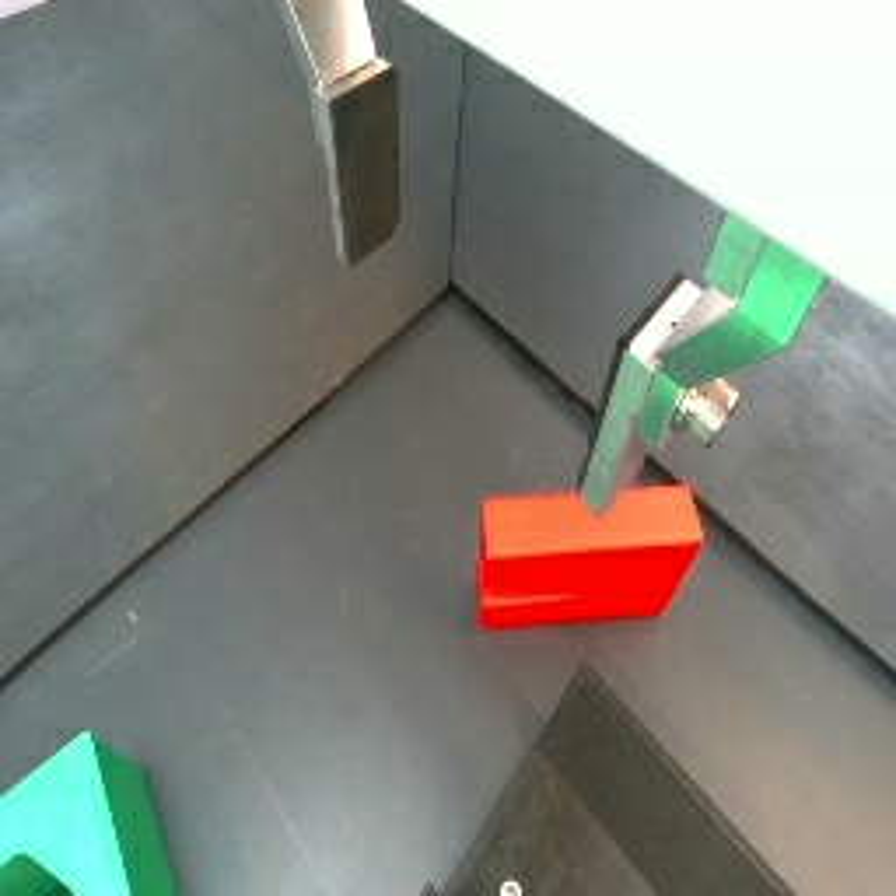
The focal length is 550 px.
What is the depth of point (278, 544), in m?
0.32
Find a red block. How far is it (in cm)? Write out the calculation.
Pixel: (544, 558)
Edges: (479, 564), (699, 548)
Apparent size = √((699 − 479)² + (564 − 548)²) = 221 px
Physical size ≈ 10.2 cm
Depth = focal length × physical size / apparent size = 550 × 10.2 / 221 = 25.4 cm
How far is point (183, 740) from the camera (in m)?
0.27
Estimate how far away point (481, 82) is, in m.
0.40
